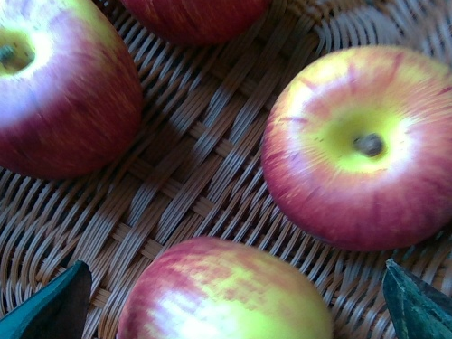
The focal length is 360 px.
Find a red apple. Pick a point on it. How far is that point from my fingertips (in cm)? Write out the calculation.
Where the fingertips would meet: at (232, 274), depth ≈ 10.2 cm
Red apple: at (375, 148), depth ≈ 10.9 cm
Ahead = object depth - fingertip depth = 10.9 - 10.2 = 0.7 cm
Right of the fingertips ≈ 4.4 cm
Down from the fingertips ≈ -3.6 cm
Straight-line distance = √(ahead² + right² + down²) = √(0.7² + 4.4² + (-3.6)²) = 5.7 cm
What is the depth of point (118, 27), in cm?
18.9
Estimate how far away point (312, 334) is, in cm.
9.6
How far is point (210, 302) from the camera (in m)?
0.095
